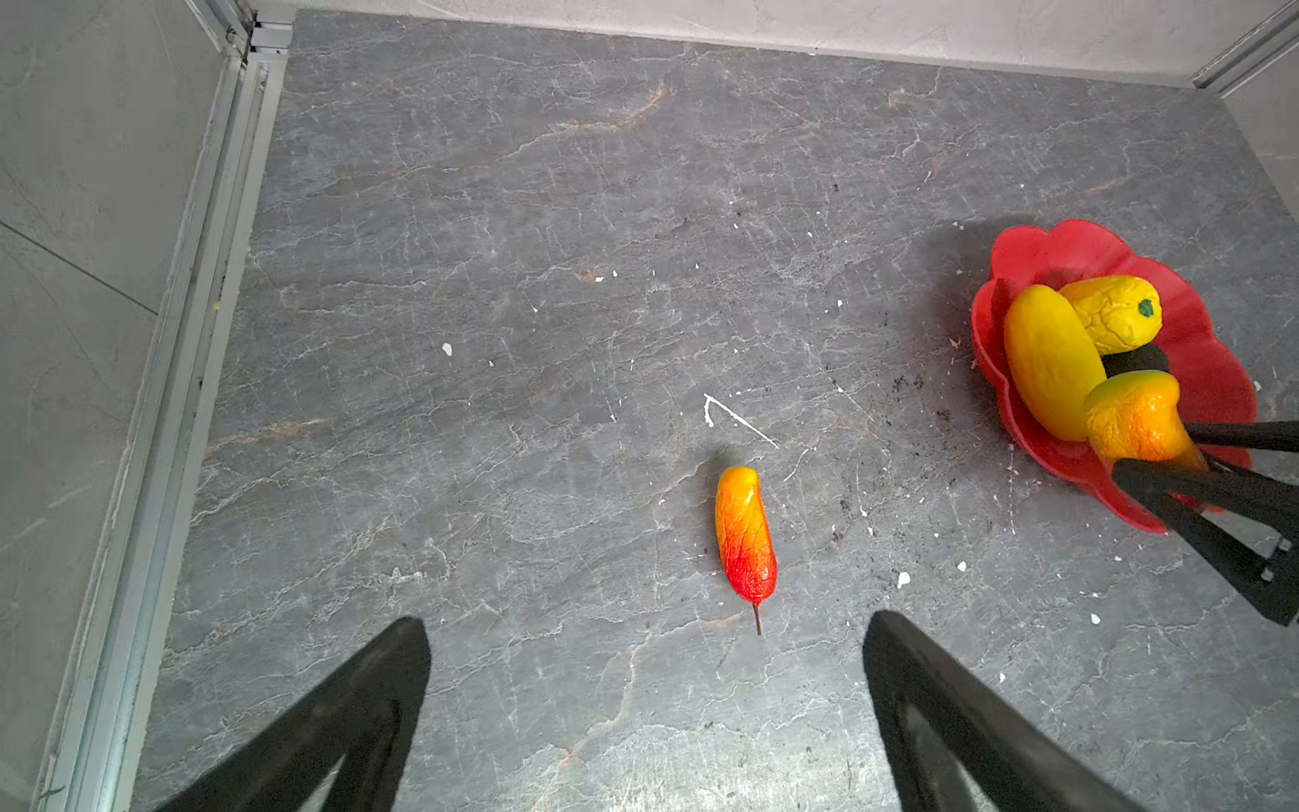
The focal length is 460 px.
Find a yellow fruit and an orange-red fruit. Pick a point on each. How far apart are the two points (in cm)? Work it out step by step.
Yellow fruit: at (1116, 302), depth ≈ 37.2 cm
Orange-red fruit: at (741, 514), depth ≈ 30.5 cm
Offset in the image plane ≈ 35.3 cm
Depth offset = 37.2 - 30.5 = 6.7 cm
Straight-line distance = √(offset in the image plane² + depth offset²) = √(35.3² + 6.7²) = 35.9 cm
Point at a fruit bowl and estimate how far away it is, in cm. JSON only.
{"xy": [1076, 252], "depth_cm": 42.9}
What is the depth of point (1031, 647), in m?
0.337
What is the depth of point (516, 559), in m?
0.308
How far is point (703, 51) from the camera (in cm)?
48.6
